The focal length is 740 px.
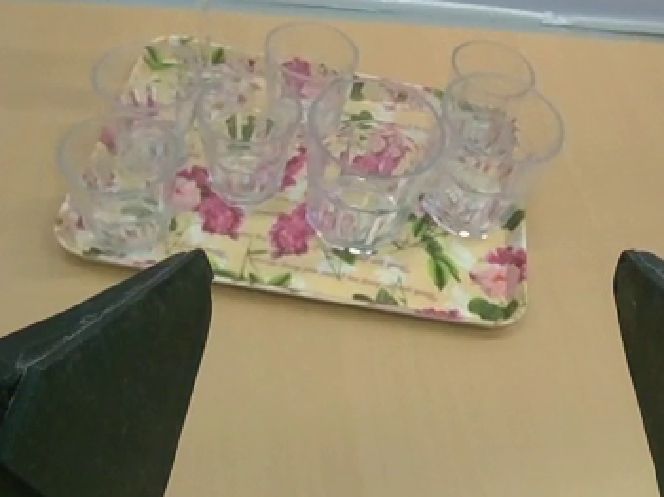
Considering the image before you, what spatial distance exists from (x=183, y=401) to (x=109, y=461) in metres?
0.030

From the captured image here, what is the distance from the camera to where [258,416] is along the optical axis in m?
0.426

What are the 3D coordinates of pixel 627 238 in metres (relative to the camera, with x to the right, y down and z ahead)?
(0.222, -0.007, 0.537)

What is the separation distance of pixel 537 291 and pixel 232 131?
0.242m

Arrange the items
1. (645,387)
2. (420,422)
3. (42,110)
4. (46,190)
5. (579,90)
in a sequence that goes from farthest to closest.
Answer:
(579,90) → (42,110) → (46,190) → (420,422) → (645,387)

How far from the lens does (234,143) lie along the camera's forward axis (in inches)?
20.91

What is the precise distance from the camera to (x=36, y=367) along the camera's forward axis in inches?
3.77

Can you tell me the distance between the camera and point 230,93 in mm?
565

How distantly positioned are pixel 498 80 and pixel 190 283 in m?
0.511

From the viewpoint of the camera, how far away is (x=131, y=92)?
551 mm

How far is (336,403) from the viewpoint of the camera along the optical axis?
17.13 inches

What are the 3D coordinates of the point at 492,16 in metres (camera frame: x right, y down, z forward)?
(0.155, -0.226, 0.694)

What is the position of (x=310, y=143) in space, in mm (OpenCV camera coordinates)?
(-14, -73, 520)

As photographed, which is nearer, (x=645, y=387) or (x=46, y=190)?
(x=645, y=387)

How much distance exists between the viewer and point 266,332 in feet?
1.497

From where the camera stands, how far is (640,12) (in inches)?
28.34

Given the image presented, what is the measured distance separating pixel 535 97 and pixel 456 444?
0.289 meters

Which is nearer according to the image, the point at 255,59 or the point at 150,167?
the point at 150,167

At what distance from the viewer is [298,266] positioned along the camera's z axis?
19.05 inches

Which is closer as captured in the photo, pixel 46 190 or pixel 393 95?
pixel 46 190

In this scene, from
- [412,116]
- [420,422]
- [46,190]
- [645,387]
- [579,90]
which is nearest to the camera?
[645,387]

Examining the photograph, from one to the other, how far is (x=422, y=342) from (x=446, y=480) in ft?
0.281

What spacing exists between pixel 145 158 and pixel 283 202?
96mm
